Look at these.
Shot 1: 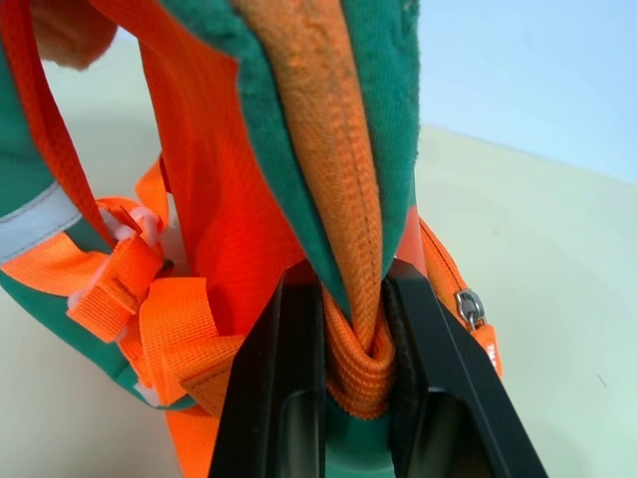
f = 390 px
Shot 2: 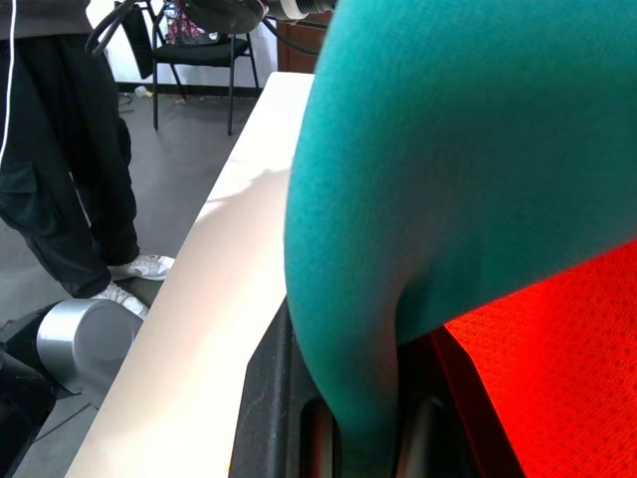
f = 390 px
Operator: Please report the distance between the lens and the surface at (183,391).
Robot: 11 inches.
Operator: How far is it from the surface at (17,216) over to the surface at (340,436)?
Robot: 42 inches.
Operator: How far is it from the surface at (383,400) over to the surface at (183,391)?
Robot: 10 inches.
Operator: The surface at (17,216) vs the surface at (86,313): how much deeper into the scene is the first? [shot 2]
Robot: 22 inches.
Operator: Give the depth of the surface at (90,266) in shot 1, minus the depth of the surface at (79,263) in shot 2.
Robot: -35 inches.
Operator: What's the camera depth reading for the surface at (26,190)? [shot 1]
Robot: 5 inches.
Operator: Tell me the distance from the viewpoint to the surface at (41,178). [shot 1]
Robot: 5 inches.
